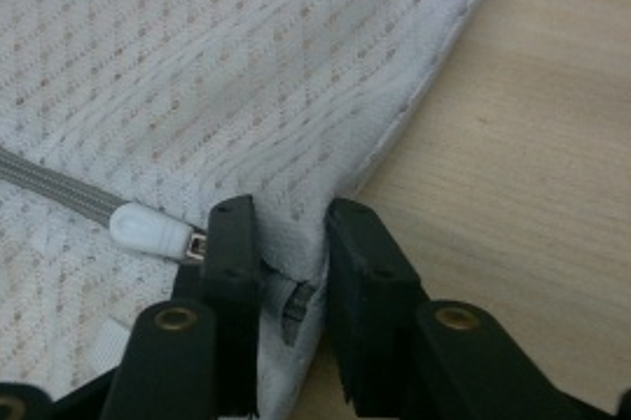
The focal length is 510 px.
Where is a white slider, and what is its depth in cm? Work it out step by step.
Position in the image: (148, 232)
Endpoints: (111, 222), (193, 242)
Span in pixels = sqrt((193 - 111)^2 + (242 - 222)^2) = 84 px
Physical span ≈ 1.9 cm
Depth = focal length * physical span / span in pixels = 510 * 1.9 / 84 = 11.5 cm
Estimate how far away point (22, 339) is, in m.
0.116
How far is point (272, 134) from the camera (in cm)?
10.8
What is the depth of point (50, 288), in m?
0.118
